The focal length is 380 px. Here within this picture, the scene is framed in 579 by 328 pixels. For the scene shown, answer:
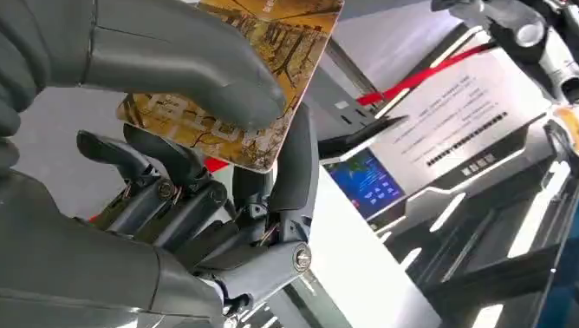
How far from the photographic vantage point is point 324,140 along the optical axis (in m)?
1.44

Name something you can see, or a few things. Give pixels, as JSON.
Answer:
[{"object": "yellow-brown patterned card", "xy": [290, 39]}, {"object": "small blue screen", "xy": [366, 184]}]

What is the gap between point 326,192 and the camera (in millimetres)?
4067

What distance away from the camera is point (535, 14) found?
1.48m

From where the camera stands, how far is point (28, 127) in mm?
1709

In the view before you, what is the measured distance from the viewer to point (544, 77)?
1.58 meters

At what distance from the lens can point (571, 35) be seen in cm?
161.0
